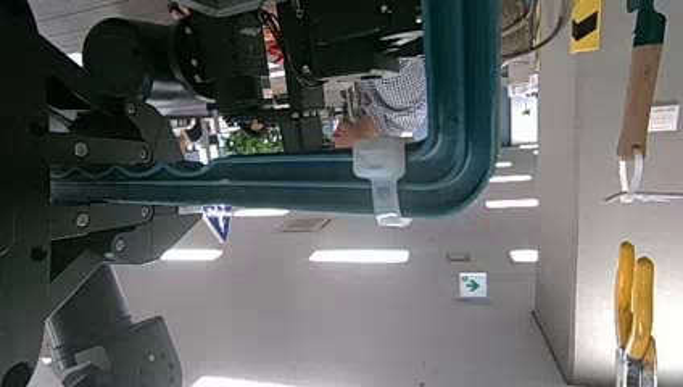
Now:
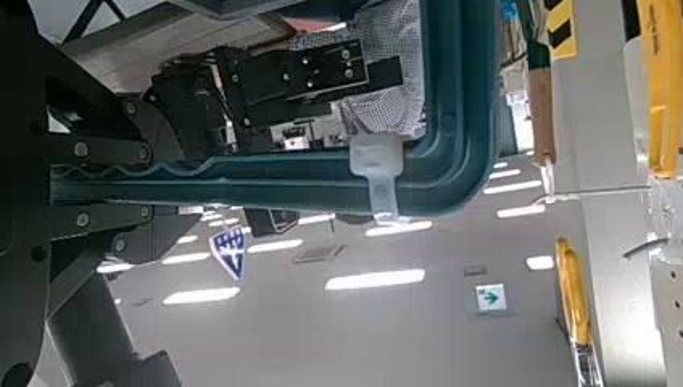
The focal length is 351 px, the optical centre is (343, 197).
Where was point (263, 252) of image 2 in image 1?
[249, 217]
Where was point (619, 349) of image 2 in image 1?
[589, 345]
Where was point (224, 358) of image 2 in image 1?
[203, 319]
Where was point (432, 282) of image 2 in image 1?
[416, 265]
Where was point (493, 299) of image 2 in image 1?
[475, 286]
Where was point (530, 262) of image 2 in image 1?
[514, 254]
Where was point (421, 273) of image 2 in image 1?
[405, 254]
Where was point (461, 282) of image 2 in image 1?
[444, 268]
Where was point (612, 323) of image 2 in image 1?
[589, 321]
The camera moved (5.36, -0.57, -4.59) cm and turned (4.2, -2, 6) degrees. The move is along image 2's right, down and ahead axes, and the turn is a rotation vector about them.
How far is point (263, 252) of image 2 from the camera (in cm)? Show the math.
Same point in image 1: (249, 217)
Lens distortion: small
Corrected for the turn = (249, 217) rotated by (-4.2, 2, -6) degrees = (265, 252)
Shift in x = 265 - 263 = 2 px, too small to triangulate
Depth ≈ 490.6 cm
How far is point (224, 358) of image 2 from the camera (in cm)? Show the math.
Same point in image 1: (203, 319)
Lens distortion: small
Corrected for the turn = (203, 319) rotated by (-4.2, 2, -6) degrees = (228, 361)
Shift in x = 228 - 224 = 4 px, too small to triangulate
Depth ≈ 339.1 cm
